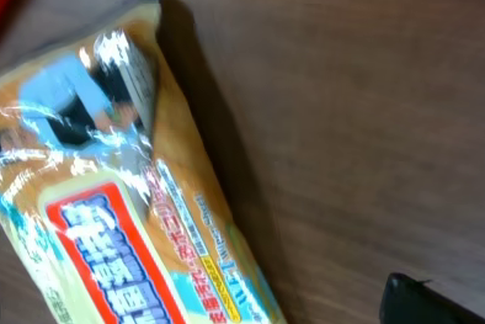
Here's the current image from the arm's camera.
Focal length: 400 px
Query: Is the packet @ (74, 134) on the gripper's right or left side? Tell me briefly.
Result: Left, judging by the image.
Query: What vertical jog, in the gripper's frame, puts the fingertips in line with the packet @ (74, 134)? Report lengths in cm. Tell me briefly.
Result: Roughly 0.4 cm up.
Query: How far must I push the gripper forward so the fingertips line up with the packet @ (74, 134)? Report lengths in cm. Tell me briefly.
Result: About 8.6 cm.
